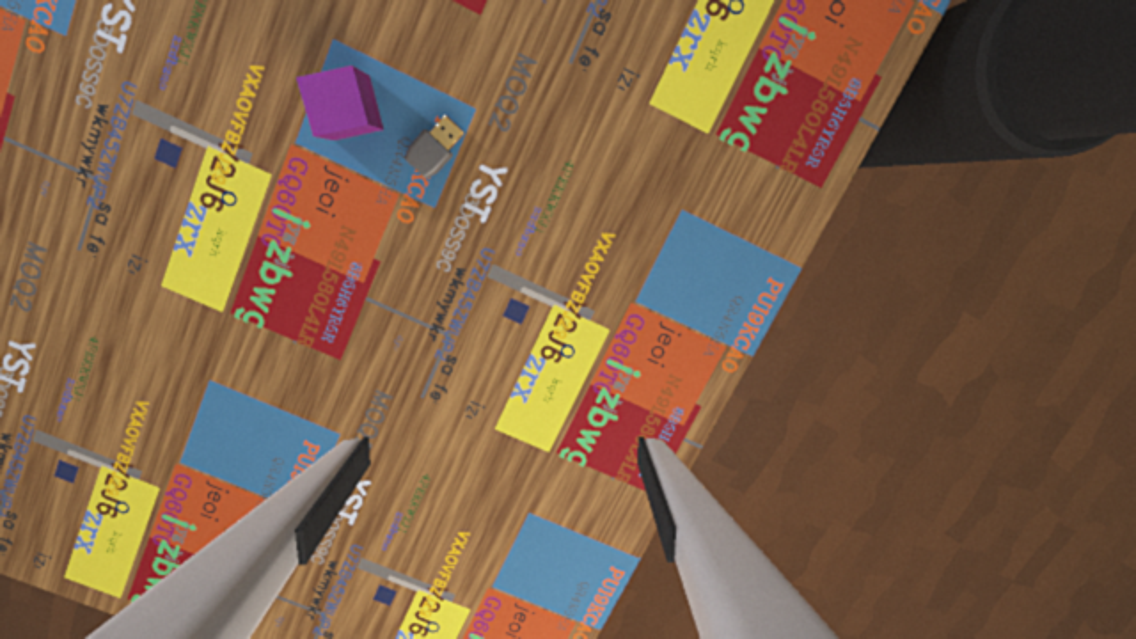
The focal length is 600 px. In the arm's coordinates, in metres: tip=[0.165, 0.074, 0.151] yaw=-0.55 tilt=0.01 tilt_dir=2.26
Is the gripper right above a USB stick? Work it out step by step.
USB stick: at (433, 148)
Going straight down, the gripper lands at: (536, 290)
Offset right in the image ≈ -0.051 m
Offset up in the image ≈ 0.073 m
Image right, in the arm's axes = (cos(yaw), sin(yaw)) = (cos(-0.55), sin(-0.55)) = (0.853, -0.523)
Image up, in the arm's axes = (-sin(yaw), cos(yaw)) = (0.523, 0.853)
Move = offset right * image right + offset up * image up = -0.051 * (0.853, -0.523) + 0.073 * (0.523, 0.853) = (-0.005, 0.089) m
Target = tip + move = (0.165, 0.074) + (-0.005, 0.089) = (0.160, 0.163) m
Length of the move = sqrt((-0.005)^2 + 0.089^2) = 0.089 m
Lined up (within 0.02 m)? 0.089 >= 0.02, so no
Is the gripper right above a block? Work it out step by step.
Block: at (339, 103)
Going straight down, the gripper lands at: (536, 290)
Offset right in the image ≈ -0.090 m
Offset up in the image ≈ 0.091 m
Image right, in the arm's axes = (cos(yaw), sin(yaw)) = (cos(-0.55), sin(-0.55)) = (0.853, -0.523)
Image up, in the arm's axes = (-sin(yaw), cos(yaw)) = (0.523, 0.853)
Move = offset right * image right + offset up * image up = -0.090 * (0.853, -0.523) + 0.091 * (0.523, 0.853) = (-0.029, 0.125) m
Target = tip + move = (0.165, 0.074) + (-0.029, 0.125) = (0.136, 0.199) m
Length of the move = sqrt((-0.029)^2 + 0.125^2) = 0.128 m
Lined up (within 0.02 m)? 0.128 >= 0.02, so no
